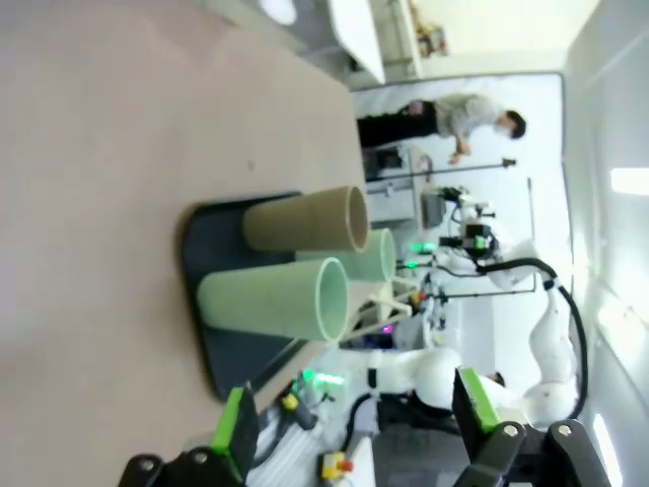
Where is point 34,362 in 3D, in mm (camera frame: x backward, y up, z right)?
(-219, -91, -232)

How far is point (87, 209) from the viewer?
28.3 centimetres

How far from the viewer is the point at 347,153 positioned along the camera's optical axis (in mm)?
936

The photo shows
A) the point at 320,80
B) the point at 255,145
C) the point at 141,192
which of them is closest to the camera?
the point at 141,192

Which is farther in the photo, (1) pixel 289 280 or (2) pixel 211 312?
(2) pixel 211 312

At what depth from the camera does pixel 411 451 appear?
3.36 m

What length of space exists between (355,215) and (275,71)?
324mm

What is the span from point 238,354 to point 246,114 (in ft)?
1.15

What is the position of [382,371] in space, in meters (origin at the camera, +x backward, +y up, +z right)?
(-0.917, -0.319, 0.150)

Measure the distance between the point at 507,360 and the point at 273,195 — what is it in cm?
294.2

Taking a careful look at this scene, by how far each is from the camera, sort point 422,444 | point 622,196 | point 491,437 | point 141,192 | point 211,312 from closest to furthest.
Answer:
1. point 491,437
2. point 141,192
3. point 211,312
4. point 622,196
5. point 422,444

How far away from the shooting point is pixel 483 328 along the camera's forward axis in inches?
93.52

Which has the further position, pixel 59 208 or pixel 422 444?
pixel 422 444

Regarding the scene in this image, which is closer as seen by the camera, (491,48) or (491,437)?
(491,437)

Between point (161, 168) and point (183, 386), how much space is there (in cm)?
24.1

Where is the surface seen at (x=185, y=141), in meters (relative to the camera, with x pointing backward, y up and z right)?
(-0.403, 0.127, -0.166)

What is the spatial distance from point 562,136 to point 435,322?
233.8cm

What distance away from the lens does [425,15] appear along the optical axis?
11.967 feet

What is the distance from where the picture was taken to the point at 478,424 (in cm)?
9.5

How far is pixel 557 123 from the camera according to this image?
302.2cm

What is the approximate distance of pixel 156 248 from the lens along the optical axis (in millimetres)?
359

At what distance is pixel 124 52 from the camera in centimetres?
31.1

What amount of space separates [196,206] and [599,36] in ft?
12.25
